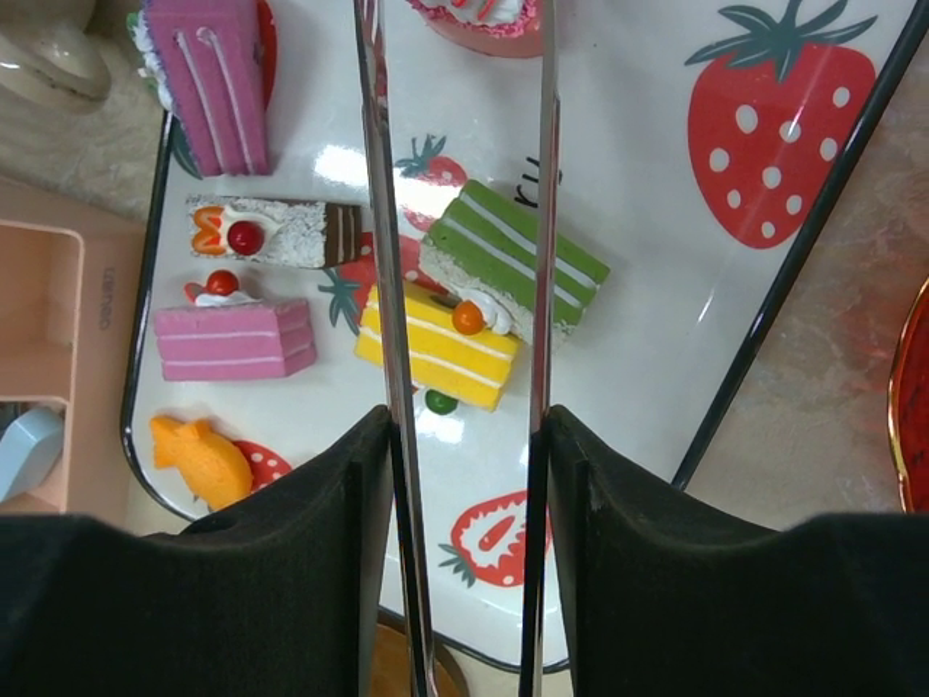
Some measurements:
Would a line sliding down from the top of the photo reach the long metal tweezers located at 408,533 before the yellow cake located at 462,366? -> No
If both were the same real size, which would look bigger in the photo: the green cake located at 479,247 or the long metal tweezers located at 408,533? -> The long metal tweezers
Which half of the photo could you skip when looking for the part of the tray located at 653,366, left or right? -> Left
